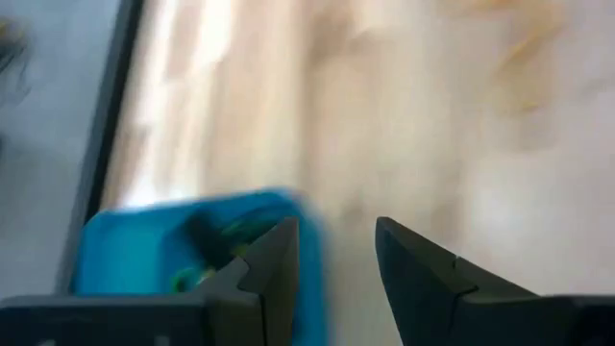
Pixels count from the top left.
<question>Is the spot at [441, 161] nearer than 99 mm to the camera or not? True or false?</question>
<answer>False.</answer>
<question>In terms of distance from the camera, by what margin does the spot at [448, 46] exceed the spot at [446, 286]?</question>
<answer>178 mm.</answer>
<question>How distant is the spot at [98, 231] from the spot at [446, 286]?</question>
<answer>268 mm.</answer>
<question>Please report the distance between the lens and the spot at [315, 302].</question>
<answer>227 mm.</answer>
<question>Which has the larger depth value, the spot at [343, 93] or the spot at [541, 133]?</question>
<answer>The spot at [343, 93].</answer>
<question>Along the viewing direction, how far away is the spot at [98, 231]?</question>
<answer>244 mm.</answer>
<question>Could you work out the distance between the spot at [315, 302] and the spot at [541, 133]?</question>
<answer>194 mm.</answer>
<question>How far is the spot at [343, 93] away from the spot at [448, 46]?</question>
<answer>88 mm.</answer>
